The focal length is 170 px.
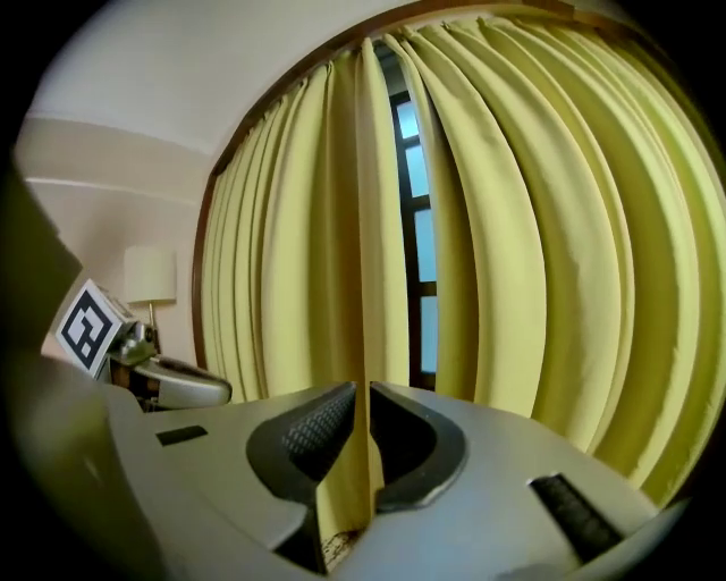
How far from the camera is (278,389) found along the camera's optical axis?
392 millimetres

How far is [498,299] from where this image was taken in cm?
21.4

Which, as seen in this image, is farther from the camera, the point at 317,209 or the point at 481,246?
the point at 317,209

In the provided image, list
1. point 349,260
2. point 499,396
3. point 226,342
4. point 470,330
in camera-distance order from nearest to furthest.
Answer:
point 499,396 → point 470,330 → point 349,260 → point 226,342

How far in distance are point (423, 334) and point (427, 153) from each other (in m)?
0.452

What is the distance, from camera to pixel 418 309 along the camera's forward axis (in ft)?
1.573

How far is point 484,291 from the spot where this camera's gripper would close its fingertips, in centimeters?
23.5

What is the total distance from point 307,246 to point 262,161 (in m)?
0.554

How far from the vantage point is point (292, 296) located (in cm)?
40.7

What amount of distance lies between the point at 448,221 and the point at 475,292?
13.3cm

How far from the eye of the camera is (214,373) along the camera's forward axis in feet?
2.434

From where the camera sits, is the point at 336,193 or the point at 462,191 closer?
the point at 462,191

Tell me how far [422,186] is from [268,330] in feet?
2.024

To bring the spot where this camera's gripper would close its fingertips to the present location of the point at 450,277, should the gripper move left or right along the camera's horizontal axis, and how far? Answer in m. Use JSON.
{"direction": "right", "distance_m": 0.158}

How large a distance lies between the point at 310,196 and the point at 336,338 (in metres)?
0.396

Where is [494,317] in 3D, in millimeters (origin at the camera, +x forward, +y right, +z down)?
(218, 193, 35)

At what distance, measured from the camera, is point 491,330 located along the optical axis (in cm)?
21.9

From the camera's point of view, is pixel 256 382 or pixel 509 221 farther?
pixel 256 382

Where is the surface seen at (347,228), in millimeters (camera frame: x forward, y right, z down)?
(411, -42, -163)

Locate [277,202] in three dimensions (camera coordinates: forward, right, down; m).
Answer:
(0.411, -0.241, -0.253)

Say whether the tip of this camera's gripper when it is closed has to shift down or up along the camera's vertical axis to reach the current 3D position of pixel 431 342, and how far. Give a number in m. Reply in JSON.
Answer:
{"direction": "down", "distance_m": 0.085}

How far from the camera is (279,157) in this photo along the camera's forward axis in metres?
0.461

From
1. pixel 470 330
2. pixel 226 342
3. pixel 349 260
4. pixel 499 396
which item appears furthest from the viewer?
pixel 226 342

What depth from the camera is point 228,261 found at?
25.95 inches

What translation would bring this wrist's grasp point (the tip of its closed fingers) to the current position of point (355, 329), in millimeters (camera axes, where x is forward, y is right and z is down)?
(299, -14, 34)

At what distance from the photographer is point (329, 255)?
16.81 inches

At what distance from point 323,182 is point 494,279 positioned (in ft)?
1.595
